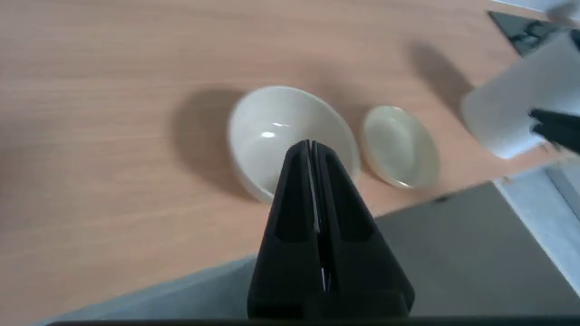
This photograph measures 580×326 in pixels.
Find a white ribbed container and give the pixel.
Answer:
[517,108]

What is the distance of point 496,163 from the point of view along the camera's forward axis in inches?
22.51

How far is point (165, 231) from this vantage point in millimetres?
301

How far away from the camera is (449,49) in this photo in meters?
0.69

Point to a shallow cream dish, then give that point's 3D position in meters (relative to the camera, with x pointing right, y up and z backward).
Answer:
(401, 158), at (0.175, 0.013, -0.466)

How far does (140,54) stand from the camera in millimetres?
360

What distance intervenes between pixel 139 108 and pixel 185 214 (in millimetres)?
132

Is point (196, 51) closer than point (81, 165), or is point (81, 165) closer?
point (81, 165)

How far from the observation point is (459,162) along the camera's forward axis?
52.9 centimetres

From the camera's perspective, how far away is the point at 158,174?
317mm

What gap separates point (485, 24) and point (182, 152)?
0.91 m

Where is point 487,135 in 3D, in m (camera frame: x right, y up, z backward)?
(0.375, 0.060, -0.558)

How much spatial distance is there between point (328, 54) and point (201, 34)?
0.21 meters

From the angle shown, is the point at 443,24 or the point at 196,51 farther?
the point at 443,24

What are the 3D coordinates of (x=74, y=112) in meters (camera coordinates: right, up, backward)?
(-0.222, 0.056, -0.304)

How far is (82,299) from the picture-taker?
9.99 inches

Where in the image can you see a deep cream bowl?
(264, 136)

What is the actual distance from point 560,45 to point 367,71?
0.28m

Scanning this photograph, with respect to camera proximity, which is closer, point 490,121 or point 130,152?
point 130,152

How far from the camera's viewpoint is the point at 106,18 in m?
0.36
